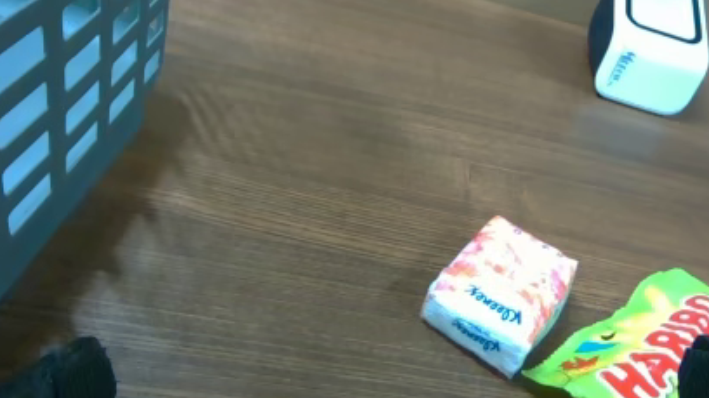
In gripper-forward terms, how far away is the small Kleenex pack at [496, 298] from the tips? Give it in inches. Approx. 5.5 inches.
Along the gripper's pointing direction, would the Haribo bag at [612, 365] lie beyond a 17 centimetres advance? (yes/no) No.
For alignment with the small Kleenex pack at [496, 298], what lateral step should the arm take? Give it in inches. 1.7 inches right.
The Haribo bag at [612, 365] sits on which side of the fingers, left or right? Right.
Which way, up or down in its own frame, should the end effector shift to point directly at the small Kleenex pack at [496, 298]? Down.
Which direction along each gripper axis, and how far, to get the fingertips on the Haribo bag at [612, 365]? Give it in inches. 3.8 inches right, 4.8 inches down, 4.8 inches forward.
